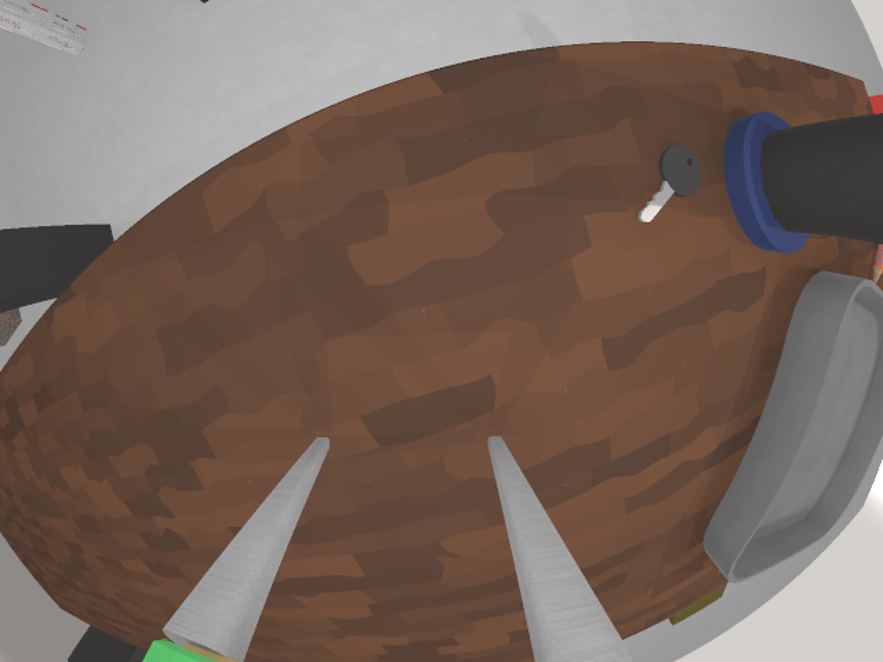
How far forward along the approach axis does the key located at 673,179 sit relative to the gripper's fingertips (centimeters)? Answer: about 1.0 centimeters
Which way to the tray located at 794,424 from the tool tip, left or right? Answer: right
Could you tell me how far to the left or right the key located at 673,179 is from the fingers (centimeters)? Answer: right: 13.7 centimeters
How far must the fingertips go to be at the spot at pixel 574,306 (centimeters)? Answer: about 10.5 centimeters
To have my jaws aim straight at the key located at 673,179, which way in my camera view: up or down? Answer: up
